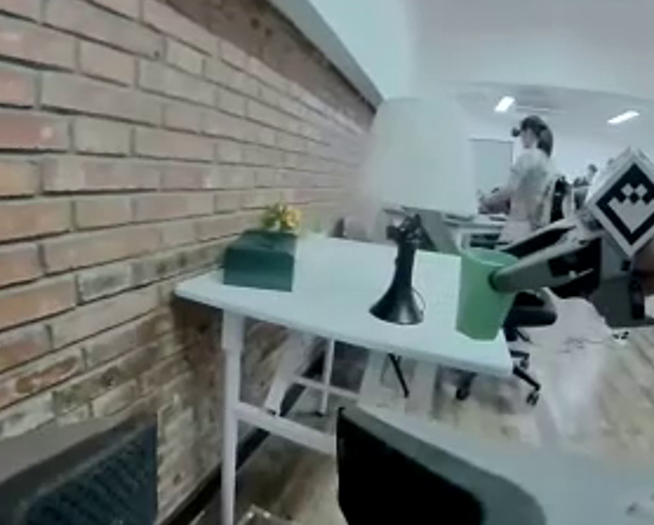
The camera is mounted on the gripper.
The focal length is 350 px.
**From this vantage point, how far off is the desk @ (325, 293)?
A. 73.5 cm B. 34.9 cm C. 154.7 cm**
A. 73.5 cm

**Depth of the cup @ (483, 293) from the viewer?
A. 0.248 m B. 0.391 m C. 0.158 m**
B. 0.391 m

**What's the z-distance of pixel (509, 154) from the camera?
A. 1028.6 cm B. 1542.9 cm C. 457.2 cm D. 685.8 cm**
C. 457.2 cm

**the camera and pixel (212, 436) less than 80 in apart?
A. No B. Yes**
B. Yes

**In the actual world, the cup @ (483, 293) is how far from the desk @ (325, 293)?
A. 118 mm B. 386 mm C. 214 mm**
B. 386 mm

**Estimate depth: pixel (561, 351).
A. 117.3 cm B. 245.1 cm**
B. 245.1 cm

